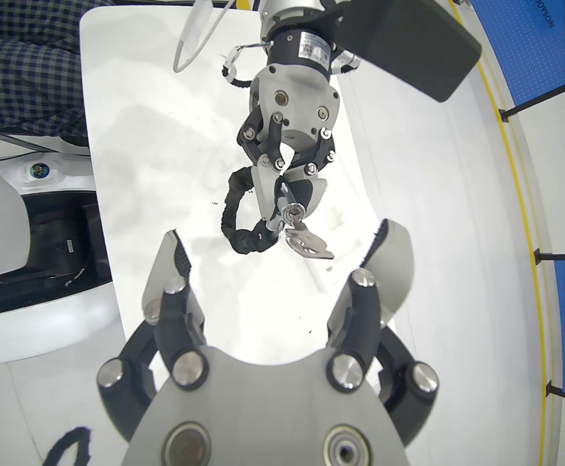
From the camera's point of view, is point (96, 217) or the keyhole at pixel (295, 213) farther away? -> Point (96, 217)
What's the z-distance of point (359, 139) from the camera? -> 1.324 m
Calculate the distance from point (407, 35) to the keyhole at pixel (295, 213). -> 0.122 m
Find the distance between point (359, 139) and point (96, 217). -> 1.400 m
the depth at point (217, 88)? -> 0.466 m
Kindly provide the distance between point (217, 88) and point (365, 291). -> 0.535 m
